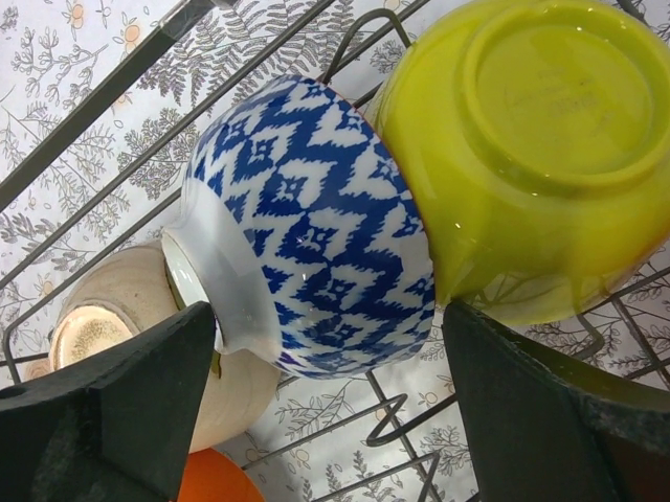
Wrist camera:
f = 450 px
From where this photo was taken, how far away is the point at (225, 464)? I'd estimate 23.7 cm.
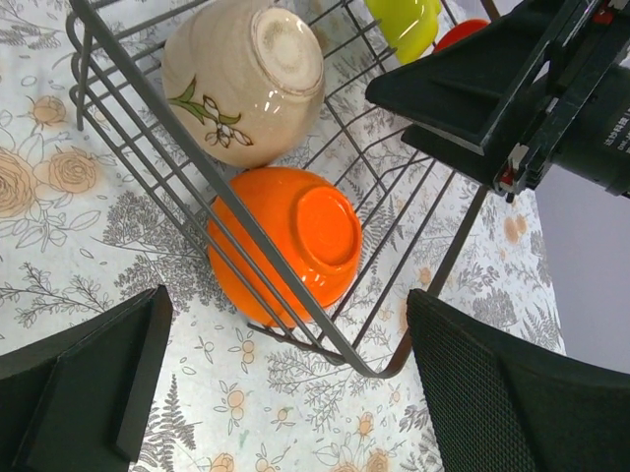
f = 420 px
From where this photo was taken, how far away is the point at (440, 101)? I'd estimate 22.1 cm.
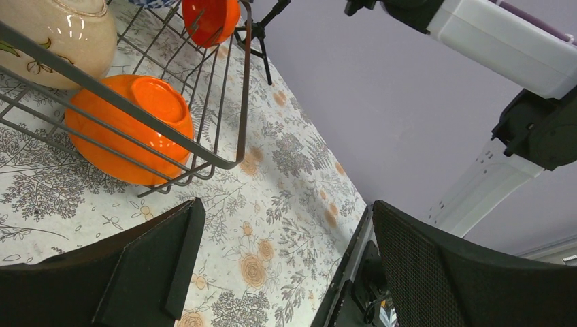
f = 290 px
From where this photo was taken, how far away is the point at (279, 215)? I'd estimate 45.8 cm.
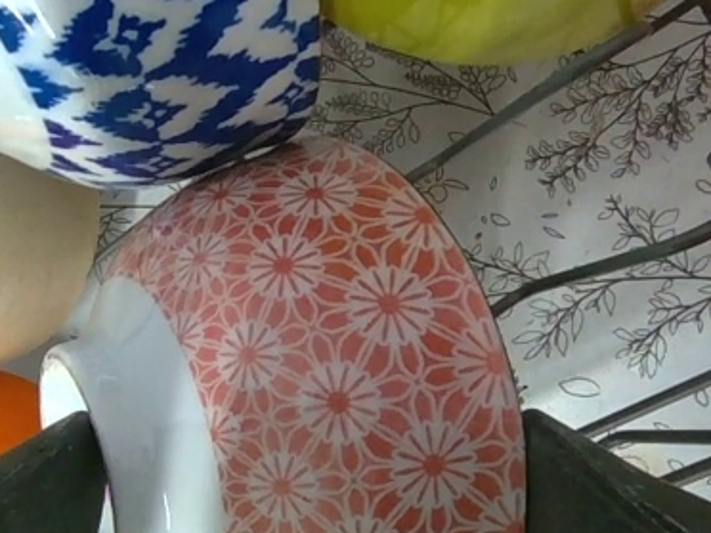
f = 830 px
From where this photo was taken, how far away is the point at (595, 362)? I'd estimate 22.3 cm.
